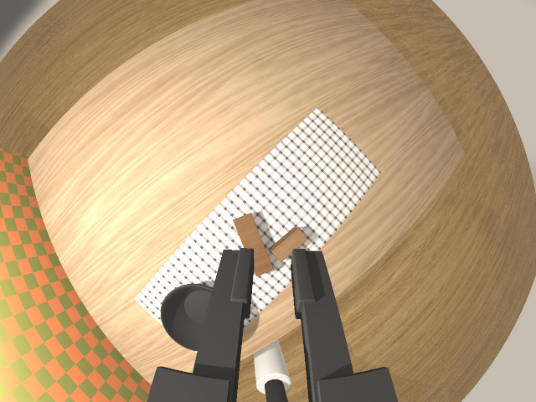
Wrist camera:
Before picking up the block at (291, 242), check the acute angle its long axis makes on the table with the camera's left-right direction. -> approximately 40°
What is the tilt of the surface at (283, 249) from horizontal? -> approximately 0°
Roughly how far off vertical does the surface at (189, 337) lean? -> approximately 25°
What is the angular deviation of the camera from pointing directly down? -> approximately 7°
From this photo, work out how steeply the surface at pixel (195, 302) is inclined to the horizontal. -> approximately 0°
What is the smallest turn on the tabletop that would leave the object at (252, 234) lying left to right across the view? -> approximately 68°
